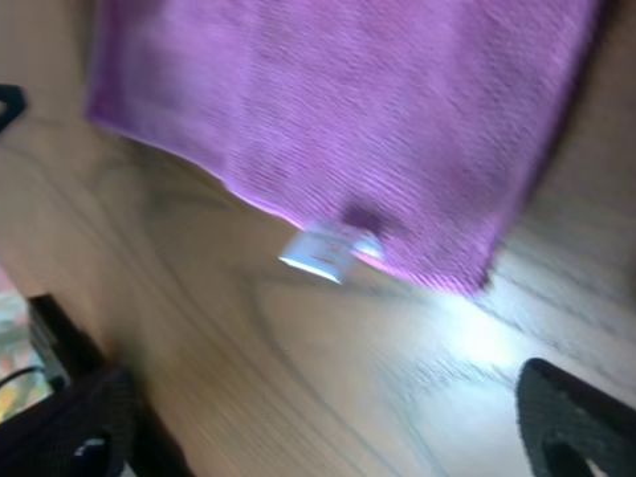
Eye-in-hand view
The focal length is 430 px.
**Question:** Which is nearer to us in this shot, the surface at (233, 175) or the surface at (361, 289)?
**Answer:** surface at (361, 289)

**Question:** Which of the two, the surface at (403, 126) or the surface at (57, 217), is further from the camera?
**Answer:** surface at (57, 217)

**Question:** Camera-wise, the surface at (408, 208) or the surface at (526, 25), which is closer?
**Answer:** surface at (526, 25)

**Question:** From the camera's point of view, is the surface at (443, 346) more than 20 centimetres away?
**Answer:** No

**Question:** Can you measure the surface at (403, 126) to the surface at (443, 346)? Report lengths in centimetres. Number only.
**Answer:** 7.7

